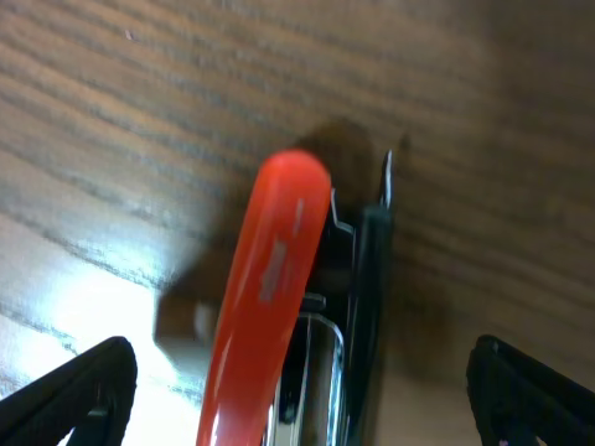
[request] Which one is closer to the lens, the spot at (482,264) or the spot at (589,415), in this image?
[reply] spot at (589,415)
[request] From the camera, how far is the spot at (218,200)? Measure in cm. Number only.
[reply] 10.3
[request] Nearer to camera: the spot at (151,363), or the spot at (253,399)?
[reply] spot at (253,399)
